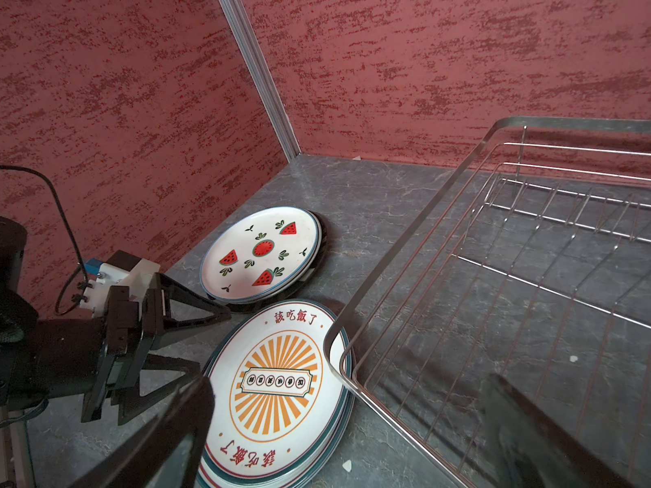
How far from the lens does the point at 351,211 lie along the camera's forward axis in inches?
20.96

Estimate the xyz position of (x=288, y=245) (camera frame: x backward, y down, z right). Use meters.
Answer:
(-0.479, 0.001, -0.062)

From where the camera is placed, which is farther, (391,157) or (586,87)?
(391,157)

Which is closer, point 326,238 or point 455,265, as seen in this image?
point 455,265

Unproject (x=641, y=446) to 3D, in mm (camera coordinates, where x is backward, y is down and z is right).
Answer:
(-204, 151, 250)

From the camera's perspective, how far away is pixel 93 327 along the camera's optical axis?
0.801 ft

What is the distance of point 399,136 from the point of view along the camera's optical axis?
0.58m

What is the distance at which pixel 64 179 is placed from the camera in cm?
49.8

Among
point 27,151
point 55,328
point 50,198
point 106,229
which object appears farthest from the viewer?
point 106,229

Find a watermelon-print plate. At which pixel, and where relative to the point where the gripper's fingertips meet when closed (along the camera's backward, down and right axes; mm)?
(260, 253), offset (-389, -33, -117)

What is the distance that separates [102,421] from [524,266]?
1.953ft

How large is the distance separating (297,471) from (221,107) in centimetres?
67.9

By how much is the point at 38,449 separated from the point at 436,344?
0.54 meters

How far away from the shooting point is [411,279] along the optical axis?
38.2 cm

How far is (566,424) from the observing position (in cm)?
22.8

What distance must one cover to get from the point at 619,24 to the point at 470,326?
37.2cm

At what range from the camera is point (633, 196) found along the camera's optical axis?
0.34m

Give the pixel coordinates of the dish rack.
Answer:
[422,220]

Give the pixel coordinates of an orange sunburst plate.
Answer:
(274,380)

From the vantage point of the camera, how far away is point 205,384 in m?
0.10
